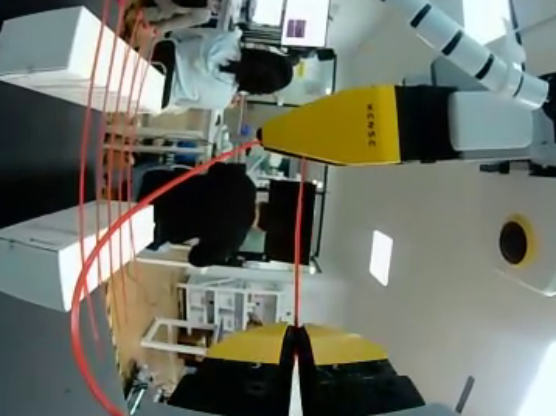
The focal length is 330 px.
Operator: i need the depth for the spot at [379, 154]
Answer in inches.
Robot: Somewhere near 4.1 in.
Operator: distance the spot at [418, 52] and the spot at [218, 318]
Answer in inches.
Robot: Around 175.3 in.
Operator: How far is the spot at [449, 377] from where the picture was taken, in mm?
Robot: Approximately 2144 mm.
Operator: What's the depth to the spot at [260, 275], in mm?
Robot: About 5192 mm from the camera.
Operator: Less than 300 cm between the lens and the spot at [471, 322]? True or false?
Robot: True.
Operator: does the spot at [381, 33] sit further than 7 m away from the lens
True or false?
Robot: False.
